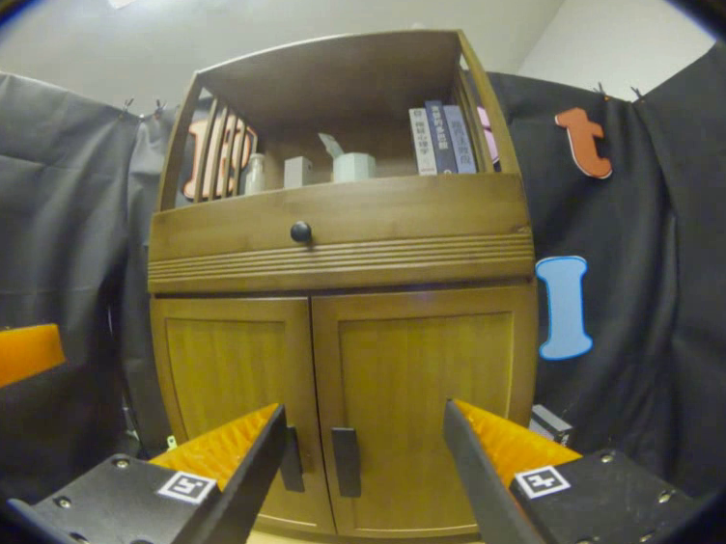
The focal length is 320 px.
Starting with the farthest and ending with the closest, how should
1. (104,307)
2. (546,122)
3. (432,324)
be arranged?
(546,122), (104,307), (432,324)

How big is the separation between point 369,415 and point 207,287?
262 mm

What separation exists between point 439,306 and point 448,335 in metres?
0.036

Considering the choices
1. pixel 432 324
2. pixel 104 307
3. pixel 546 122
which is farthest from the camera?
pixel 546 122

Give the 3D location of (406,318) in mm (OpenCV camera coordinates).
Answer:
(46, 55, 314)

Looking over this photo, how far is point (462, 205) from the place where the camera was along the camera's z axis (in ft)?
1.025

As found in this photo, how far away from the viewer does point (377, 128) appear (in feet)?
2.207

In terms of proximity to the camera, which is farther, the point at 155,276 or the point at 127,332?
the point at 127,332

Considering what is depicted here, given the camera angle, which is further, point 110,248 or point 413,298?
point 110,248

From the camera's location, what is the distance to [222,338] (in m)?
0.343

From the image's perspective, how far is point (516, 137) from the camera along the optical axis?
80.3cm

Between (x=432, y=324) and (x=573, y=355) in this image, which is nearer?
(x=432, y=324)

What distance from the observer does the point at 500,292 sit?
29.7 centimetres

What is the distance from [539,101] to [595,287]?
740 millimetres

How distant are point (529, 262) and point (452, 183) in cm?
12.7

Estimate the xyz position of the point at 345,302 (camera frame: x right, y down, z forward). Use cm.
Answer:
(-1.9, 3.6, 32.3)

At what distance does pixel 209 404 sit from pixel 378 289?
28.3cm

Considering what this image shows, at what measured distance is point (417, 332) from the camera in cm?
31.2

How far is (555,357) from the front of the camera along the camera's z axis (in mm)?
704

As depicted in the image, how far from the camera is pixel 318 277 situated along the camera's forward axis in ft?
1.083

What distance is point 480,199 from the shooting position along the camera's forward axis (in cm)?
31.0

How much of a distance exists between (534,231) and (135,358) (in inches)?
48.76

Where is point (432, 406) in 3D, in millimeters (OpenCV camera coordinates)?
(76, 167, 303)
